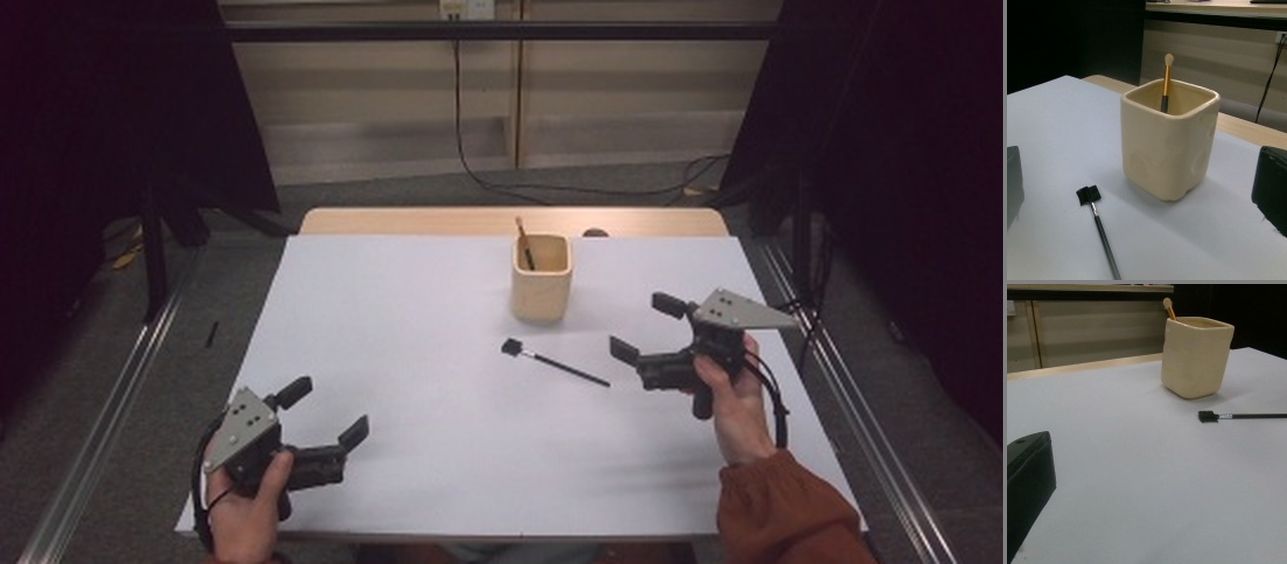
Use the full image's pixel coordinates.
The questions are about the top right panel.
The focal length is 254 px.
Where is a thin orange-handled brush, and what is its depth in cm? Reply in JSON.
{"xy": [1167, 78], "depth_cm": 29.4}
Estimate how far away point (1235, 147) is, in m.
0.36
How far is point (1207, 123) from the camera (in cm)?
24.6
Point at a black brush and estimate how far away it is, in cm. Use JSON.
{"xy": [1098, 224], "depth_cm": 25.8}
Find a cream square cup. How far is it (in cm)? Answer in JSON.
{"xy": [1168, 138], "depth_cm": 23.1}
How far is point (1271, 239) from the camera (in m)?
0.24
